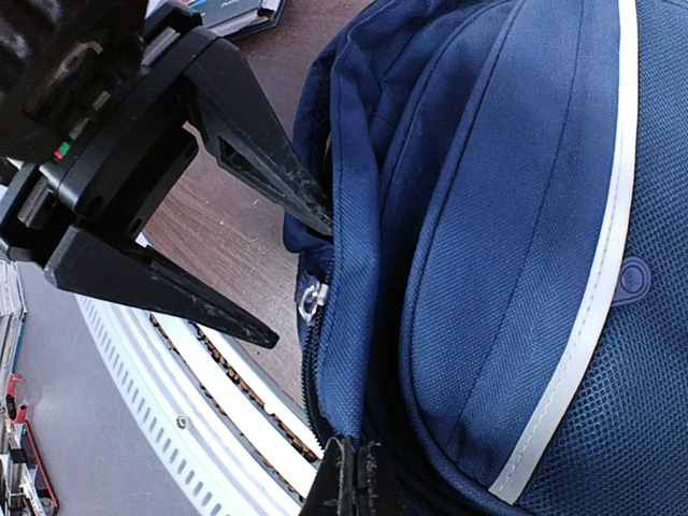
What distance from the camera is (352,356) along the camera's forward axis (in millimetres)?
95

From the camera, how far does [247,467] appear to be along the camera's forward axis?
8.13 inches

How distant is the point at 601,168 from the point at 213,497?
294mm

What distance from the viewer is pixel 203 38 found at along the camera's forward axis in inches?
3.81

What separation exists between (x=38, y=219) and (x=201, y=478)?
22.0cm

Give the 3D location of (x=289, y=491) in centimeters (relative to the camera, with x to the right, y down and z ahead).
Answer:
(-3.8, 14.9, 19.5)

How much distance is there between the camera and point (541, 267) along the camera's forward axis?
0.098 meters

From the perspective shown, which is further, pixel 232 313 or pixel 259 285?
pixel 259 285

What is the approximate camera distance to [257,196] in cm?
25.2

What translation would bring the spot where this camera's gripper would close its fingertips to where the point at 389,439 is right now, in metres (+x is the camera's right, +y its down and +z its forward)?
(0.011, 0.005, 0.015)

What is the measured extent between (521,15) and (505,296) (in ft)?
0.396

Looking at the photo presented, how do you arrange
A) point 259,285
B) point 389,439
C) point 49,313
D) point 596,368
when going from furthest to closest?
point 49,313 > point 259,285 > point 389,439 > point 596,368

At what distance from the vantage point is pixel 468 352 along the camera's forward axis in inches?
3.89

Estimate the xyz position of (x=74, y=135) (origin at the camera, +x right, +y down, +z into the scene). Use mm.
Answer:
(-81, -35, 82)

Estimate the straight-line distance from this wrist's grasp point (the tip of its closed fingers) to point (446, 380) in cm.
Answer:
3.3

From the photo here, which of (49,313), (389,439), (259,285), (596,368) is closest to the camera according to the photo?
(596,368)

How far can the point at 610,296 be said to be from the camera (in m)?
0.088

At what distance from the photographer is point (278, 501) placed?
192 mm

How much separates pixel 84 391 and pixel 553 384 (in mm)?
419

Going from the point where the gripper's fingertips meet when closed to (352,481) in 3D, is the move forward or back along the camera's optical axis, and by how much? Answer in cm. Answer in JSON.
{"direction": "back", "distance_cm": 2.3}

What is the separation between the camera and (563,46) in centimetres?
11.6

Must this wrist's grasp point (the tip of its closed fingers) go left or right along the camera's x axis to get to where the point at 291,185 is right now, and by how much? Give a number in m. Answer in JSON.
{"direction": "left", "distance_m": 0.020}

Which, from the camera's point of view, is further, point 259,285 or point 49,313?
point 49,313

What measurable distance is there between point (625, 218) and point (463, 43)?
0.343ft

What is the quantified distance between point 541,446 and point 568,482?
1.6 centimetres

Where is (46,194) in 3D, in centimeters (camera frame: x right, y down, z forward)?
(-9.3, -1.9, 8.4)

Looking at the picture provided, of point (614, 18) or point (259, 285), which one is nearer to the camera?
point (614, 18)
